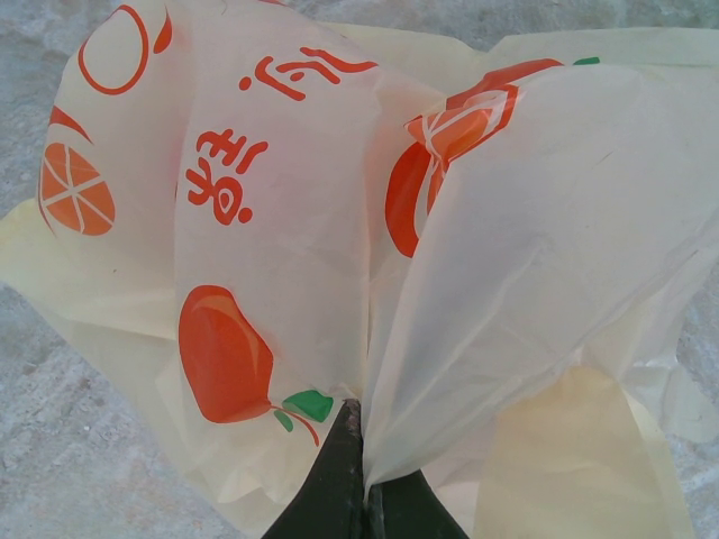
Q1. How far is the point at x=102, y=272 from me, looking through this camera, in centimetres?
A1. 19.0 centimetres

Q2. How far is the point at x=561, y=54 from me, looking through this camera, in centimetres?
A2. 24.7 centimetres

Q3. How far is the point at x=289, y=199 from me, looking through this camera, in centimetres?
A3. 13.1 centimetres

